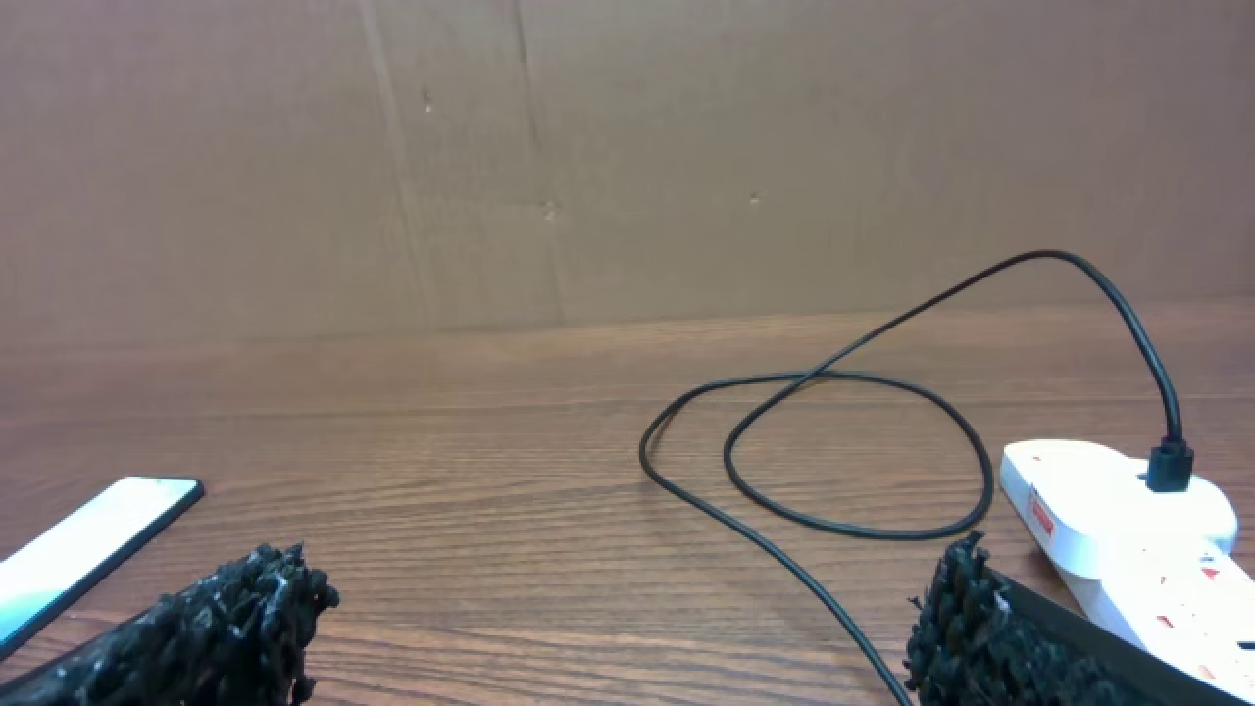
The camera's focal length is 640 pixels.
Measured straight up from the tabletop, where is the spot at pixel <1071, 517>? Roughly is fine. It's 2 inches up.
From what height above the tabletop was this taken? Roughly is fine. It's 10 inches up.
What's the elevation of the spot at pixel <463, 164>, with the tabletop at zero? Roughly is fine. It's 7 inches up.
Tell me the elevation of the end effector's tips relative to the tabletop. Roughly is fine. The drop is 7 inches.
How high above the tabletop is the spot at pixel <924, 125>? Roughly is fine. It's 6 inches up.
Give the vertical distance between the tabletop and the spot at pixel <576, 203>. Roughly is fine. Its height is 5 inches.
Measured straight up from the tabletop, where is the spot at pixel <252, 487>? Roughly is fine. Its height is 0 inches.
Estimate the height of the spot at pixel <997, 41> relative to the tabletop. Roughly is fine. Its height is 9 inches.
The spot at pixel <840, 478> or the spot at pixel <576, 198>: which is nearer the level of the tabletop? It's the spot at pixel <840, 478>.
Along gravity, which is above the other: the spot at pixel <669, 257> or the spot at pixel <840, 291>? The spot at pixel <669, 257> is higher.
